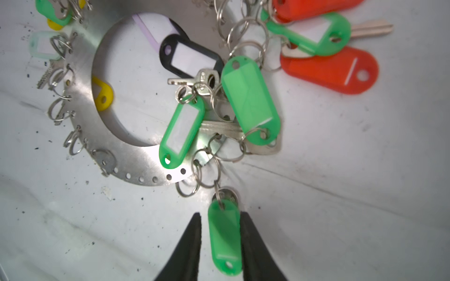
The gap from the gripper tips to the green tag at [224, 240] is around 0.4 inches.
